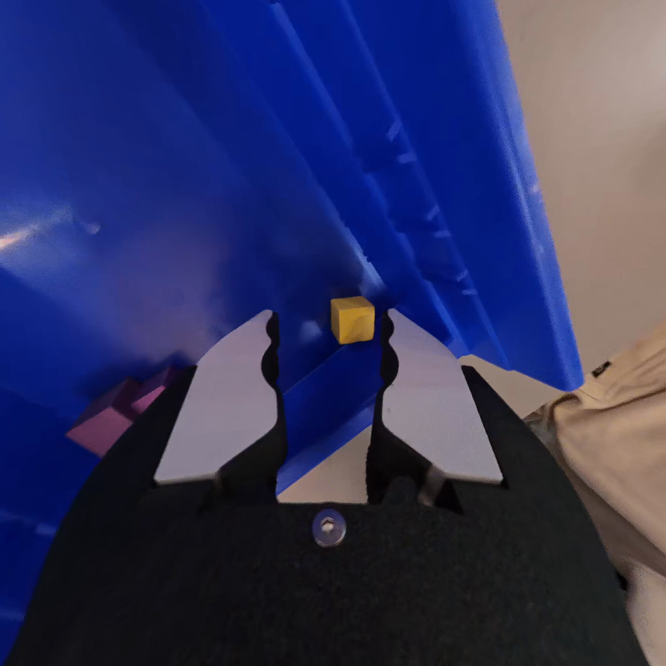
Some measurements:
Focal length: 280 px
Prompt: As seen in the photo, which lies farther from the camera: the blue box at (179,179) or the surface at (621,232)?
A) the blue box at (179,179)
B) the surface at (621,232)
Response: B

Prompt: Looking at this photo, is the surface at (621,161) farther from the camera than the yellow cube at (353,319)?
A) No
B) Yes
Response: B

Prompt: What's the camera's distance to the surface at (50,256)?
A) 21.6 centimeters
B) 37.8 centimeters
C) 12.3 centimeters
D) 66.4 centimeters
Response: C

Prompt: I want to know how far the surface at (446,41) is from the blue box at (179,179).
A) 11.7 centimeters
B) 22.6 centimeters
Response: A

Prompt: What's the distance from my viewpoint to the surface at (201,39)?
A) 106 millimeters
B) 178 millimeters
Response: A

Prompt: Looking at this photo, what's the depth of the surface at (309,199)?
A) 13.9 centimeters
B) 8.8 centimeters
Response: A

